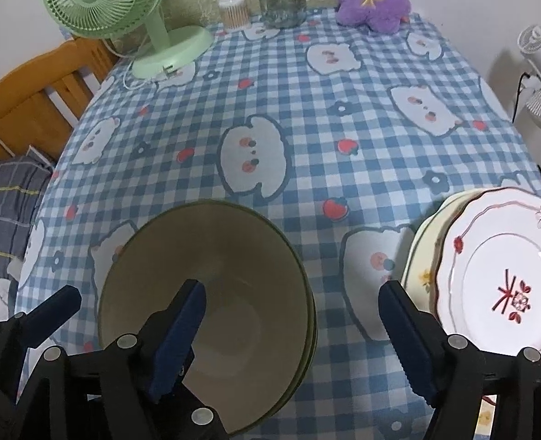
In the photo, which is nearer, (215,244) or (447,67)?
(215,244)

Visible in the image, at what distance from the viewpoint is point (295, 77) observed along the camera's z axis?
354 millimetres

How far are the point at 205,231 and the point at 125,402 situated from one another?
0.373ft

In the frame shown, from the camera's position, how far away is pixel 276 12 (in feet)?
1.319

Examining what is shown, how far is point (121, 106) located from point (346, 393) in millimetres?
493

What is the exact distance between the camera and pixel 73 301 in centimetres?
14.2

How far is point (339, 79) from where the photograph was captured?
0.339 m

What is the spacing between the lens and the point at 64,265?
0.275 meters

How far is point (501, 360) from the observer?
0.187ft

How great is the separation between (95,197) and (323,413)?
347mm

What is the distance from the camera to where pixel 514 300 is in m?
0.158

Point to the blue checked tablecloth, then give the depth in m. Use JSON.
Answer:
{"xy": [303, 116], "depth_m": 0.316}

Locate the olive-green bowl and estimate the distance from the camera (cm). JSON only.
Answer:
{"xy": [220, 263], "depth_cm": 16.0}

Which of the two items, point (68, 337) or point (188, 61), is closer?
point (68, 337)

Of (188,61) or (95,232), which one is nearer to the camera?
(95,232)

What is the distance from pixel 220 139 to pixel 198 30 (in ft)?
1.038

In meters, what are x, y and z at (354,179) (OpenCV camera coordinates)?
(0.082, -0.039, 0.265)

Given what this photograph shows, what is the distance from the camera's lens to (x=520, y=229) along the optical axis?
0.570ft

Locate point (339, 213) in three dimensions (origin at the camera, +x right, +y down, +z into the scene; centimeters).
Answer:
(6.3, -0.6, 25.1)
